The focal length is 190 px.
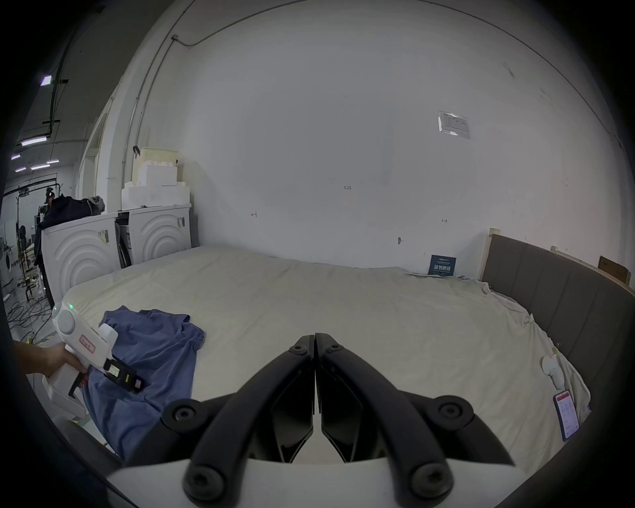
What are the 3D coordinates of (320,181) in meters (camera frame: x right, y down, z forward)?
(0.017, -0.452, 1.101)

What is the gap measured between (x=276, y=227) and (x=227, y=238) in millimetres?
471

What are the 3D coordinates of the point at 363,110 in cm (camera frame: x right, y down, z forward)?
(28.2, -88.6, 91.9)

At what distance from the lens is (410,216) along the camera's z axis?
1008mm

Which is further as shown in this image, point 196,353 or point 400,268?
point 400,268

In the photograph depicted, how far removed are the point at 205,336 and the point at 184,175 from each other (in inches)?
66.44

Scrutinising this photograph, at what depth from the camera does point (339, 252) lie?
3.842 ft

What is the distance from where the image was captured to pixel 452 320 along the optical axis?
50.8 centimetres

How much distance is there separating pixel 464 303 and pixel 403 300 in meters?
0.28

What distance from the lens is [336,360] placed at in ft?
0.25

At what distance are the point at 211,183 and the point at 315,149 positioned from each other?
0.91 metres

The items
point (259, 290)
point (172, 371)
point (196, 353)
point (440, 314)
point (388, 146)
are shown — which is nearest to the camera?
point (172, 371)

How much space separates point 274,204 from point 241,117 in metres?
0.79

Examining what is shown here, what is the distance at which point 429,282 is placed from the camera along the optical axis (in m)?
0.86

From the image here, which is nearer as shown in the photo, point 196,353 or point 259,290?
point 196,353

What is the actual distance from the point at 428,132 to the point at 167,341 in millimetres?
1508

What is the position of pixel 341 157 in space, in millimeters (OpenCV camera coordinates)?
(144, -585, 1034)

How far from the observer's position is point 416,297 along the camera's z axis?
0.69 meters

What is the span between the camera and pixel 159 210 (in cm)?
100.6

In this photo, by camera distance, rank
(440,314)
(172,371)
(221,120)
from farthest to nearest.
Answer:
(221,120), (440,314), (172,371)

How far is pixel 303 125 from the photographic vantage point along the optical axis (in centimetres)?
103.9

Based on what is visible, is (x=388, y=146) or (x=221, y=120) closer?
(x=388, y=146)

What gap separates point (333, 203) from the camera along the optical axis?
111.3 cm
